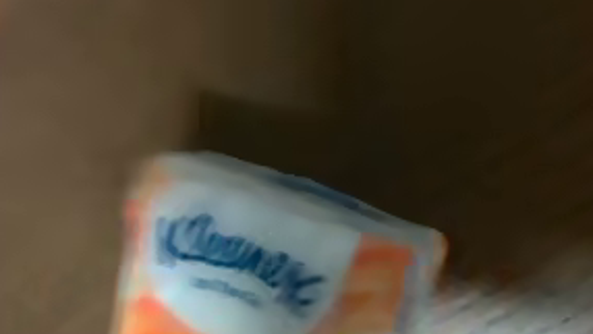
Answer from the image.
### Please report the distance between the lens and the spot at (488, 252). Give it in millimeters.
126 millimeters

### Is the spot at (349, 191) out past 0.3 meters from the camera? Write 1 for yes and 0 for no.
0

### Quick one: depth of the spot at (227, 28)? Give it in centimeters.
14.0 centimeters

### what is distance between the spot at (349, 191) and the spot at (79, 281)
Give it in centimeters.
6.5 centimeters

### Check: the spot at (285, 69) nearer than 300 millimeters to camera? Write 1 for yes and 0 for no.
1

